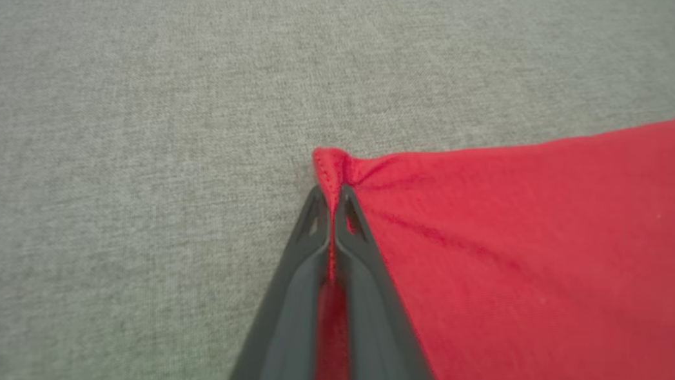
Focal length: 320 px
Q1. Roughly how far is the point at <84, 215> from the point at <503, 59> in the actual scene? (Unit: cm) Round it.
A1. 17 cm

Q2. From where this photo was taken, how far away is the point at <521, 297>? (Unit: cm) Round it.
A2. 9 cm

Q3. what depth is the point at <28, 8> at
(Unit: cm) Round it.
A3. 13 cm

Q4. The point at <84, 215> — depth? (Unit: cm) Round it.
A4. 9 cm

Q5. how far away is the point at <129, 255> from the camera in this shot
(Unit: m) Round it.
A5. 0.09 m

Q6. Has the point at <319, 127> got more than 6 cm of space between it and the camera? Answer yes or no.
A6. yes

